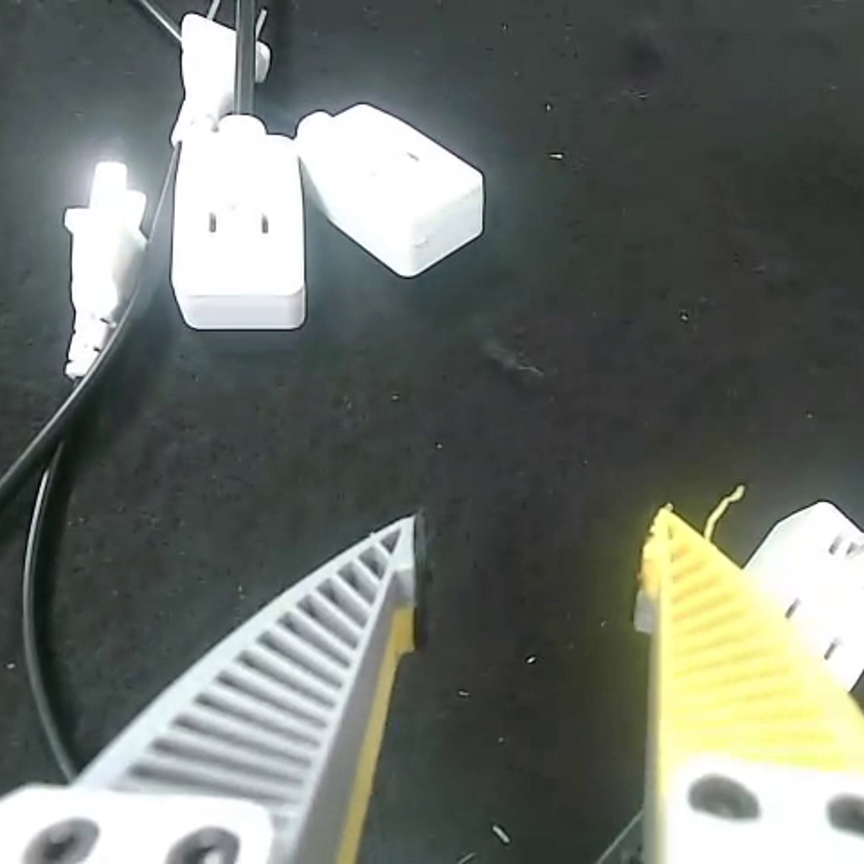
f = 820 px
In this photo, of the bare black table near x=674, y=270 and the loose white corded plug, the more distant one is the bare black table.
Taking its longest dimension, the plain white block near x=395, y=189 measures about 59 mm.
In this photo, of the plain white block near x=395, y=189 and the socket block near x=827, y=576, the more distant one is the plain white block.
